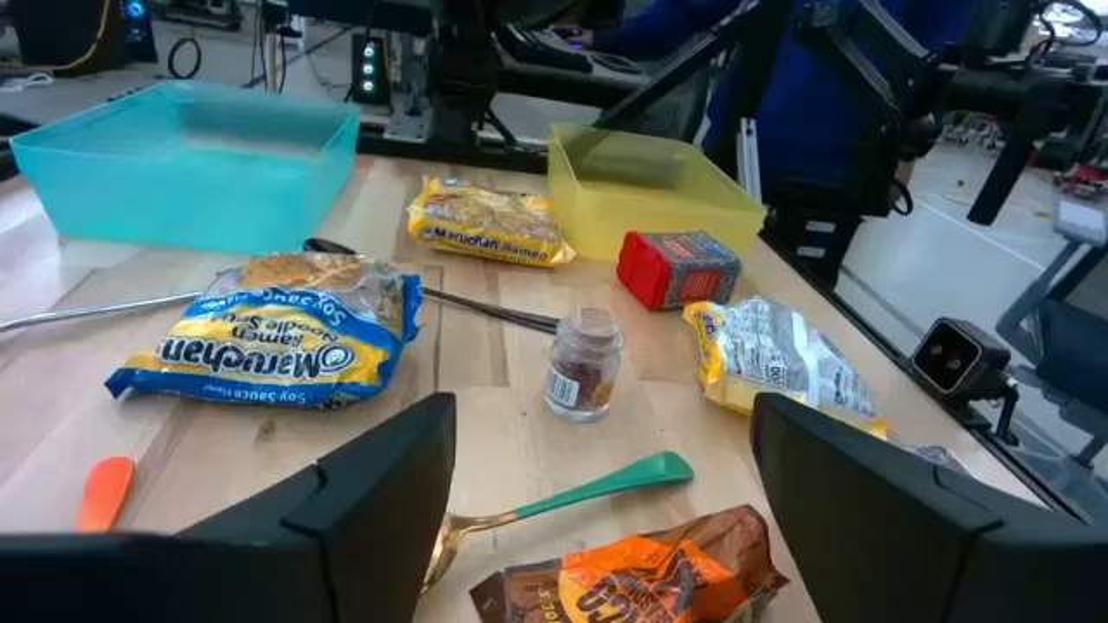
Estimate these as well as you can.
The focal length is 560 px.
What's the distance between the small jar @ <586, 352> and the packet @ <295, 331>?

approx 15.7 cm

Let's figure out how wide the small jar is.

It's about 3.8 cm across.

Need the small jar's length.

Looks like 6.5 cm.

